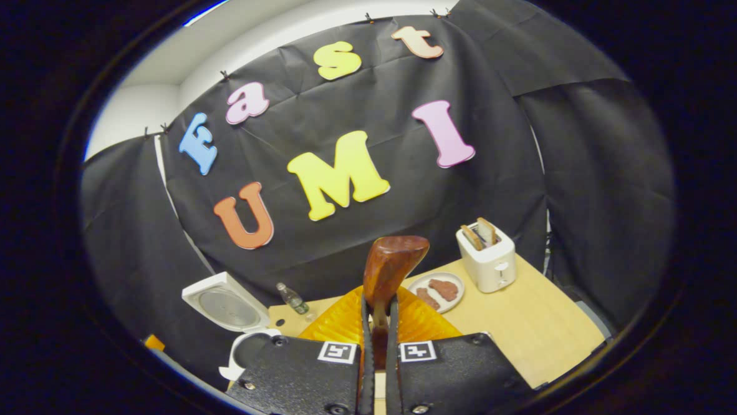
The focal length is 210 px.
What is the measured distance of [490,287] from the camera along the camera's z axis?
434mm

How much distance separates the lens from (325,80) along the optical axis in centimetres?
69.6

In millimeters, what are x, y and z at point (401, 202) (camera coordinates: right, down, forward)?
(124, -21, 758)

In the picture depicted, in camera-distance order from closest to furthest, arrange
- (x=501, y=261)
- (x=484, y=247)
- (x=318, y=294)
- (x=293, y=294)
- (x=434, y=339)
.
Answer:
1. (x=434, y=339)
2. (x=501, y=261)
3. (x=484, y=247)
4. (x=293, y=294)
5. (x=318, y=294)

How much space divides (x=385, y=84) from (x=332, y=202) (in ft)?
1.972

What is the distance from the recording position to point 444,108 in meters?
0.675

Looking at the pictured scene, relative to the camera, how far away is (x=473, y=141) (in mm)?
695

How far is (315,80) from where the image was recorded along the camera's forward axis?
0.693m

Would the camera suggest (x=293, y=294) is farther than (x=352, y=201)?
No

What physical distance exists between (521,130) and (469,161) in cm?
34.3

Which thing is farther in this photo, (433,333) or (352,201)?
(352,201)

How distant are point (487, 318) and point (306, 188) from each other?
793 millimetres

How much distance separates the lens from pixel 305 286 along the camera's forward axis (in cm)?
81.8

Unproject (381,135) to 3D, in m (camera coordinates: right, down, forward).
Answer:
(0.050, -0.315, 0.735)

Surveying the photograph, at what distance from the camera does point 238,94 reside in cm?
66.8

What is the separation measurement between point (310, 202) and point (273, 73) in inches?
29.49

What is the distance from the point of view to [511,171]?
0.694m

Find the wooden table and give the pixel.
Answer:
(537, 330)
